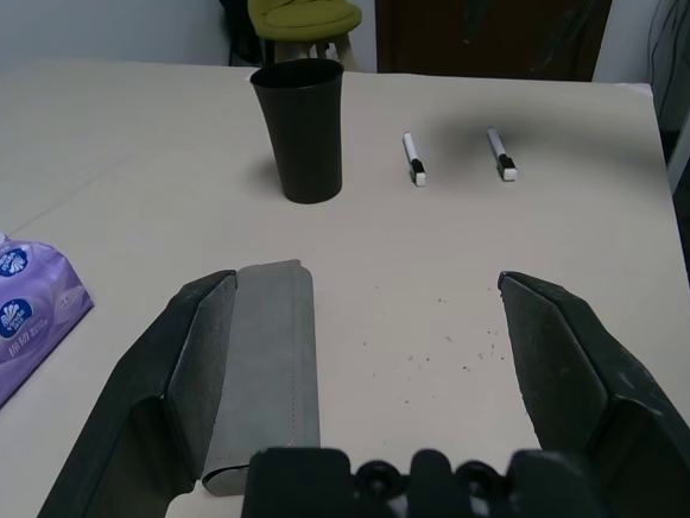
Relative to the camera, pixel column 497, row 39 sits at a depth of 201.8 cm.
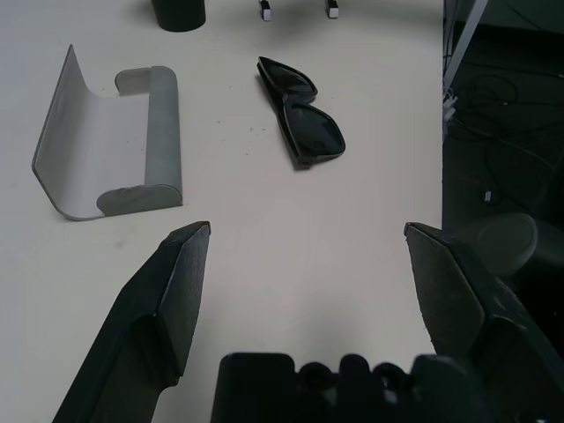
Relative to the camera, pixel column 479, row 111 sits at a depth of 157.4 cm.
